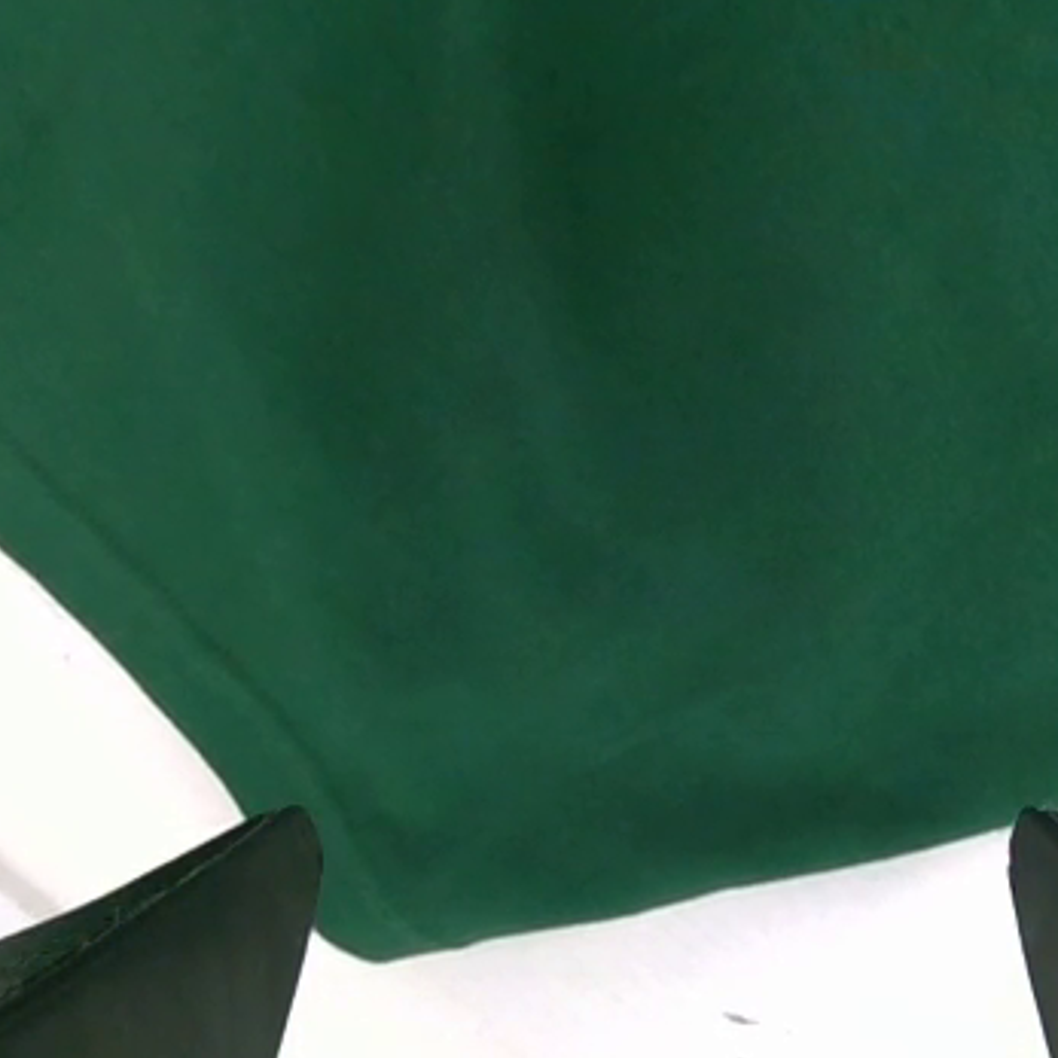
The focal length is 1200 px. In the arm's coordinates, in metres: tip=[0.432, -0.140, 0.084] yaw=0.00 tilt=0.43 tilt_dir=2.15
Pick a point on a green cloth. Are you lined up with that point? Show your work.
Green cloth: pixel (654, 428)
Where the gripper would land: (762, 602)
Offset right in the picture ≈ -0.019 m
Offset up in the picture ≈ 0.029 m
Picture right, in the arm's axes = (cos(yaw), sin(yaw)) = (cos(0.00), sin(0.00)) = (1.000, 0.000)
Picture up, in the arm's axes = (-sin(yaw), cos(yaw)) = (0.000, 1.000)
Move = offset right × picture right + offset up × picture up = -0.019 × (1.000, 0.000) + 0.029 × (0.000, 1.000) = (-0.019, 0.029) m
New position = tip + move = (0.432, -0.140) + (-0.019, 0.029) = (0.413, -0.111) m
Length of the move = √((-0.019)² + 0.029²) = 0.035 m
Lined up (within 0.02 m)? 0.035 ≥ 0.02, so no
